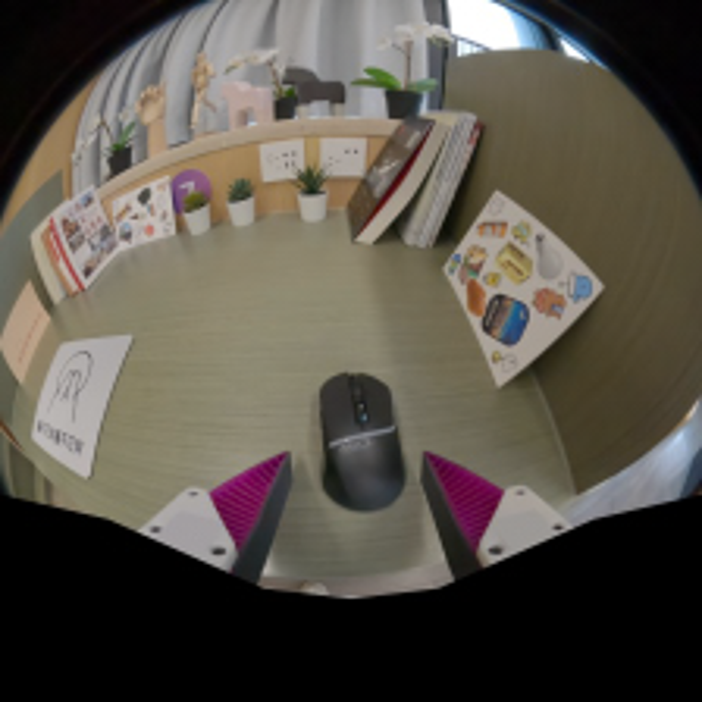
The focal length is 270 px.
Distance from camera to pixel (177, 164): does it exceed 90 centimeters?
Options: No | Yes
No
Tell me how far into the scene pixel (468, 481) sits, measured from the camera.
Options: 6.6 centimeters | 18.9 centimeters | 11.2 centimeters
11.2 centimeters
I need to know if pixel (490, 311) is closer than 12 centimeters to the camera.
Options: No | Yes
No
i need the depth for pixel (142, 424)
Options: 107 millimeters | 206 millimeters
206 millimeters
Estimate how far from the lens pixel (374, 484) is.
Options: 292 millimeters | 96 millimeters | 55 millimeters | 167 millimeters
167 millimeters
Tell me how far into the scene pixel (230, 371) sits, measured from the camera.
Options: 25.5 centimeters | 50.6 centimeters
25.5 centimeters
